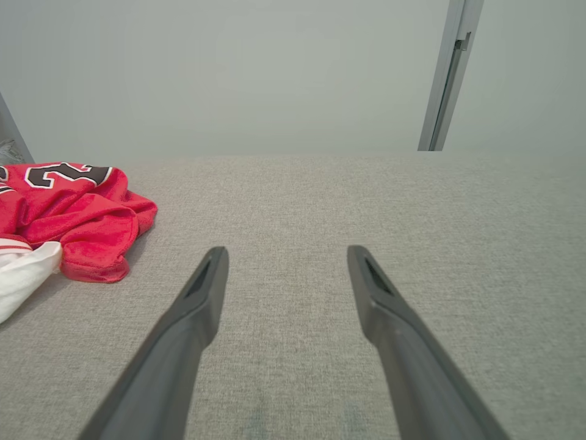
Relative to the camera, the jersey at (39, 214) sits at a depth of 26 cm.
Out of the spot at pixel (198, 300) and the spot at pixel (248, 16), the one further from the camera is the spot at pixel (248, 16).
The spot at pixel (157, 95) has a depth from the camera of 67 cm.
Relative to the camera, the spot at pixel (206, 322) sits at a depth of 8 cm.
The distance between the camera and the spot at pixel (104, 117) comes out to 70 cm.
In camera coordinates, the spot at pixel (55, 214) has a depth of 27 cm.
